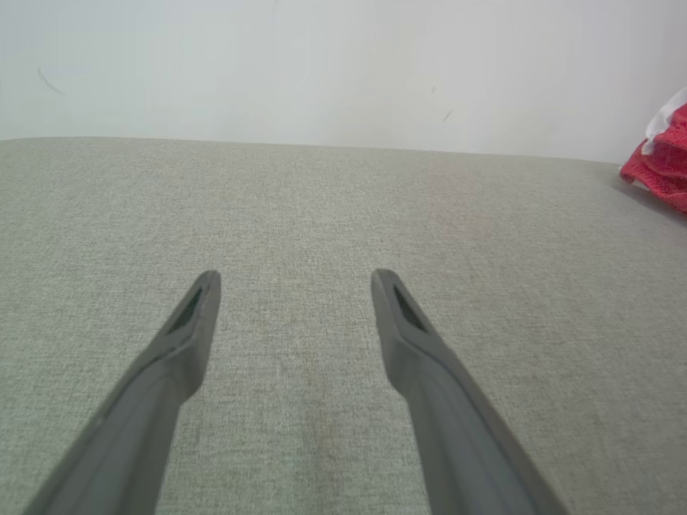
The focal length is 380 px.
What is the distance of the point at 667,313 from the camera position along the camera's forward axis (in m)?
0.233

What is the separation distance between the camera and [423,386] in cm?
7.6

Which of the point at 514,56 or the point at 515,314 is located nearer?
the point at 515,314

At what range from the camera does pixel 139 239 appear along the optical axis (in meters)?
0.215

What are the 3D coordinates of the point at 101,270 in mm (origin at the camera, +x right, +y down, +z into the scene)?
(-132, 7, 190)

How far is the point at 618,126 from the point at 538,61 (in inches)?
7.39

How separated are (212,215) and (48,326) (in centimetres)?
11.5

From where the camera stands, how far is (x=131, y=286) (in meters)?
0.185

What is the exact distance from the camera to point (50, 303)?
0.556 ft

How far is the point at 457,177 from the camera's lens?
1.132ft

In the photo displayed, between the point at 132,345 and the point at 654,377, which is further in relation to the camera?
the point at 654,377

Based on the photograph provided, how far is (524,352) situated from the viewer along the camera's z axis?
0.194 m

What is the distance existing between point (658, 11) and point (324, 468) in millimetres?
707

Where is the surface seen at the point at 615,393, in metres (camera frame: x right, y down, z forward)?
(0.122, 0.061, 0.187)

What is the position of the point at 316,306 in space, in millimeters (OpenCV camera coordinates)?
(-15, 25, 193)

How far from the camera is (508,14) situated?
0.497 metres

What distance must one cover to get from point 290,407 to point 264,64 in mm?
453

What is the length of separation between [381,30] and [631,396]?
46.3 centimetres

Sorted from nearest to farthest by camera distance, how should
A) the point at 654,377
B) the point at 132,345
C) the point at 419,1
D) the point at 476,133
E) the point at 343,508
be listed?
the point at 343,508, the point at 132,345, the point at 654,377, the point at 419,1, the point at 476,133

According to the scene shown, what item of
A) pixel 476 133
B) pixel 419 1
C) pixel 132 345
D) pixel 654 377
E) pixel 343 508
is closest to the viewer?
pixel 343 508

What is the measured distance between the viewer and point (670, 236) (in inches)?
12.14

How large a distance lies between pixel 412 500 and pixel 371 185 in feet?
0.721
